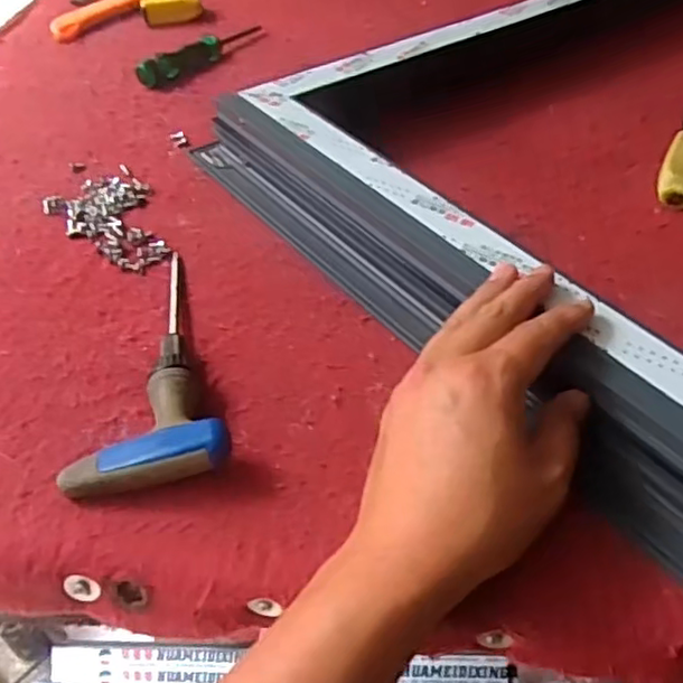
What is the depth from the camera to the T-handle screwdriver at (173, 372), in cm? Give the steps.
Edge pixels: (180, 258), (59, 490)
Real size across the line of sight ≈ 16.1 cm
Apparent size = √((180 - 59)² + (490 - 258)²) = 262 px
Focal length ≈ 710 px
Distance from the camera = focal length × real size / apparent size = 710 × 16.1 / 262 = 43.6 cm
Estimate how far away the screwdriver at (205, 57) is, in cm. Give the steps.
Edge pixels: (138, 80), (261, 28)
Real size across the line of sight ≈ 14.6 cm
Apparent size = √((261 - 138)² + (80 - 28)²) = 134 px
Distance from the camera = focal length × real size / apparent size = 710 × 14.6 / 134 = 77.4 cm
